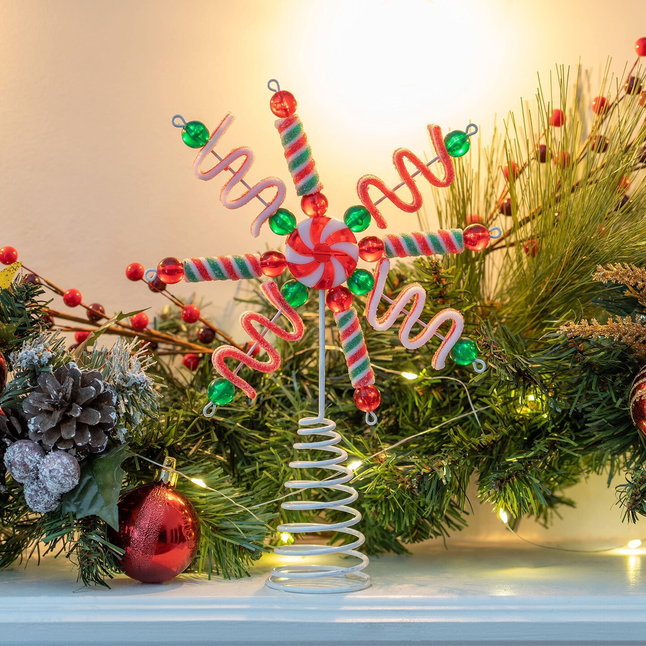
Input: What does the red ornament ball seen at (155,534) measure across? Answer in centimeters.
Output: 5.6cm
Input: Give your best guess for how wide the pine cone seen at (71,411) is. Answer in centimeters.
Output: 5.8cm
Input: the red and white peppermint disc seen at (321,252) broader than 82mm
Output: No
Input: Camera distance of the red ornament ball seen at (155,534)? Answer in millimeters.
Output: 623mm
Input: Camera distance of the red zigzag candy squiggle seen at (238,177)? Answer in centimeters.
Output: 63.1cm
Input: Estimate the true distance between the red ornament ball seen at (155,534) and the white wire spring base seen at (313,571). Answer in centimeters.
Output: 10.7cm
